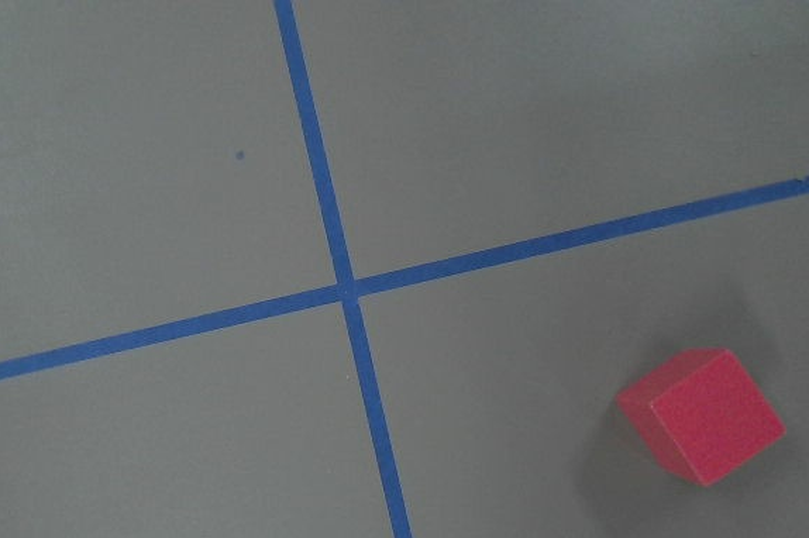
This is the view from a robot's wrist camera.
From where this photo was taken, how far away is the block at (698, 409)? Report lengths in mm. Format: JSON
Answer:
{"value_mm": 325}
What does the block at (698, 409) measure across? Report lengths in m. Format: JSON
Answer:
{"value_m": 0.064}
